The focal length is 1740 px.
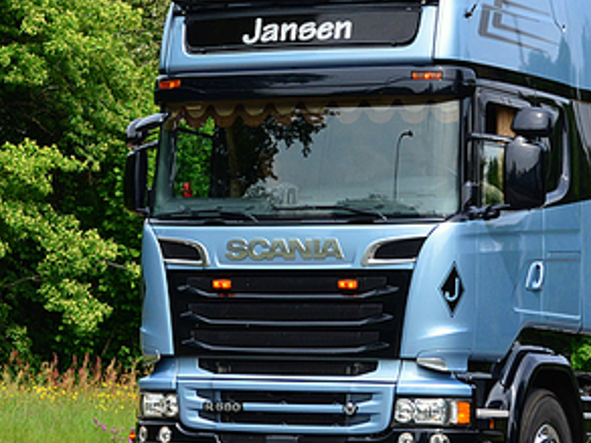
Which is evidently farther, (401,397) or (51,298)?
(51,298)

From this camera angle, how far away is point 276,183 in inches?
476

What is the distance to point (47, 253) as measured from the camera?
32.8 meters

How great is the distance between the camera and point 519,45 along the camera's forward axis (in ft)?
41.7

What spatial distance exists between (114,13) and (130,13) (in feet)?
1.77

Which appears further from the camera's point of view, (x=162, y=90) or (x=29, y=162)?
(x=29, y=162)

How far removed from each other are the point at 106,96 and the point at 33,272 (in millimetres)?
3831

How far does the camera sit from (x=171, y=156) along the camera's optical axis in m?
12.6

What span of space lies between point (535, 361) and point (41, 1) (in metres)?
21.8

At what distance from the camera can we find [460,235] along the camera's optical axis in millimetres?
11667

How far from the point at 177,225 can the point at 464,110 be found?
219 centimetres

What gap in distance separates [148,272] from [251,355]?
40.7 inches

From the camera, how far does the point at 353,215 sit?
1175 centimetres

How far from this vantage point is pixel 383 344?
38.3 ft

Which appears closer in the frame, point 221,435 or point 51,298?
point 221,435

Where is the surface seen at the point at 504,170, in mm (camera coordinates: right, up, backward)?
(1422, 344, -11783)

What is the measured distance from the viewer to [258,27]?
1251 centimetres

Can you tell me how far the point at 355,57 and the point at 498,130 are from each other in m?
1.15

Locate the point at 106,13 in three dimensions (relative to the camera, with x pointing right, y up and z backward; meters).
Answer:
(-3.61, 3.98, -33.20)

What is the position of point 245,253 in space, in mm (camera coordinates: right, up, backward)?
(-341, -222, -11955)

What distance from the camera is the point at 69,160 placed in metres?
32.5
